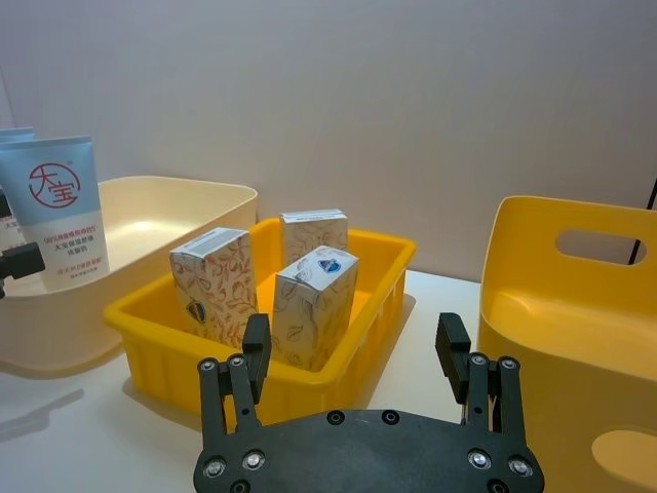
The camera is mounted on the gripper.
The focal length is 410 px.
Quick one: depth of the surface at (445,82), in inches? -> It's roughly 17.1 in from the lens.
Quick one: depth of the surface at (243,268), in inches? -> It's roughly 13.5 in from the lens.
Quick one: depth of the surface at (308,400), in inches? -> It's roughly 9.2 in from the lens.
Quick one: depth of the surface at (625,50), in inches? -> It's roughly 14.5 in from the lens.
